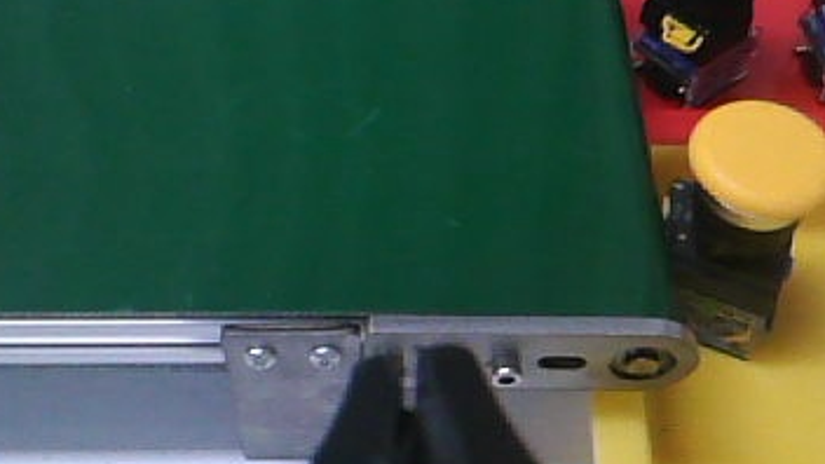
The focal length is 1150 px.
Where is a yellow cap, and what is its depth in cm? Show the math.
Position in the image: (762, 160)
Opposite edges: (712, 110), (811, 209)
Size in the image = sqrt((811 - 712)^2 + (209 - 110)^2) = 140 px
True size ≈ 3.6 cm
Depth = focal length * true size / size in the image = 1150 * 3.6 / 140 = 29.6 cm
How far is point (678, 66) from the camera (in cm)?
38.8
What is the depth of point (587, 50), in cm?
32.9
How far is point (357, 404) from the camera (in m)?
0.10
